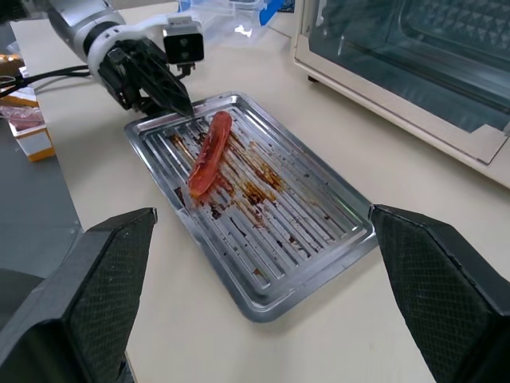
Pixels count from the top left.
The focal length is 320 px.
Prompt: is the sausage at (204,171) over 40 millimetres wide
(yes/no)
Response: No

